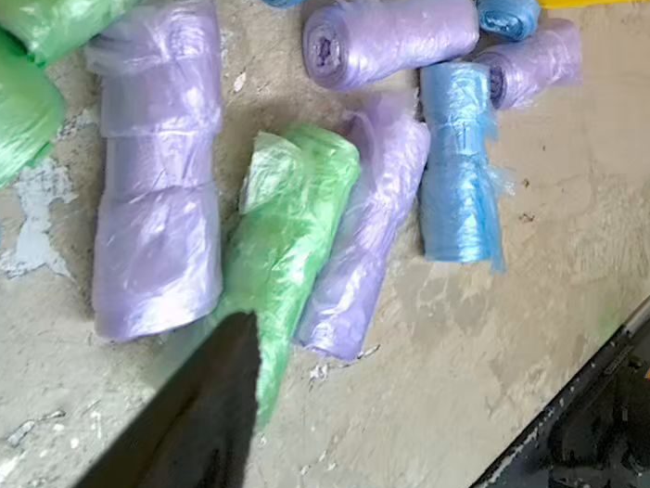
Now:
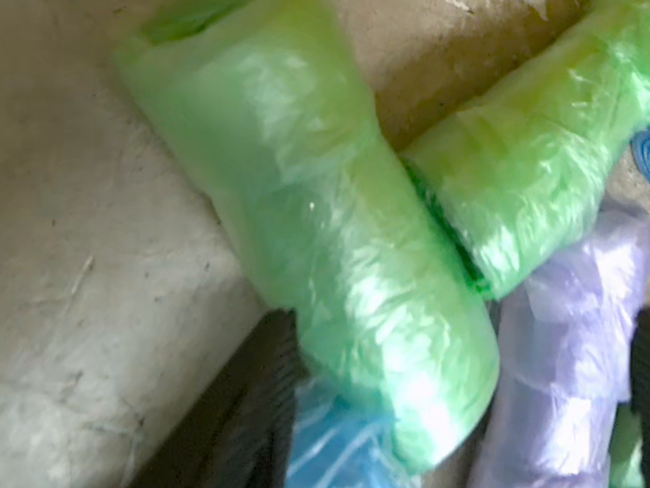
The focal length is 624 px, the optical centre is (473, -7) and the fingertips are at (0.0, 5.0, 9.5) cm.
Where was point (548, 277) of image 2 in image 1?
[107, 47]
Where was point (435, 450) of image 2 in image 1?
out of view
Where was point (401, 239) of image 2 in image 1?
out of view
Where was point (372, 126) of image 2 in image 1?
out of view
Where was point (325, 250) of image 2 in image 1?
out of view
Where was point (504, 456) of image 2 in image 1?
[112, 195]
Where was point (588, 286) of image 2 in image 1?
[148, 49]
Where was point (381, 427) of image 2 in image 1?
out of view
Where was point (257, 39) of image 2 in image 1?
out of view
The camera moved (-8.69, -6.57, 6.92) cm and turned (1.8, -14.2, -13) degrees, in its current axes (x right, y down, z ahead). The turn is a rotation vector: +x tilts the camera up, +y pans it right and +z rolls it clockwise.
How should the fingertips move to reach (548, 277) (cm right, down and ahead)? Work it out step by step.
Match in image 1: (107, 47)
Lens distortion: small
Corrected for the turn = (107, 47) rotated by (-1.8, 14.2, 13) degrees = (286, 1)
Parallax in y = 1 - 277 = -276 px
Pixels from centre = 1 - (-7) = 8 px
Depth = (focal length · move down - pixels from centre · move ahead) / parallax = (624 · (-6.57) - 8 · 6.92) / (-276) = (-4099.68 - 55.36) / (-276) = -4155.04 / (-276) = 15.1 cm
Right of the camera ≈ 1.8 cm
Down from the camera ≈ 6.4 cm
From the fingertips = (right, down, depth) - fingertips = (1.8, 6.4, 15.1) - (0.0, 5.0, 9.5) = (1.8, 1.4, 5.6) cm
Between the fingers? no
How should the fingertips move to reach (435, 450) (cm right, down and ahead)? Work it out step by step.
Match in image 1: out of view, so can't triangulate
Depth ≈ 13.3 cm
Right of the camera ≈ -0.8 cm
Down from the camera ≈ 9.1 cm
From the fingertips = (right, down, depth) - fingertips = (-0.8, 9.1, 13.3) - (0.0, 5.0, 9.5) = (-0.8, 4.1, 3.8) cm
Between the fingers? no
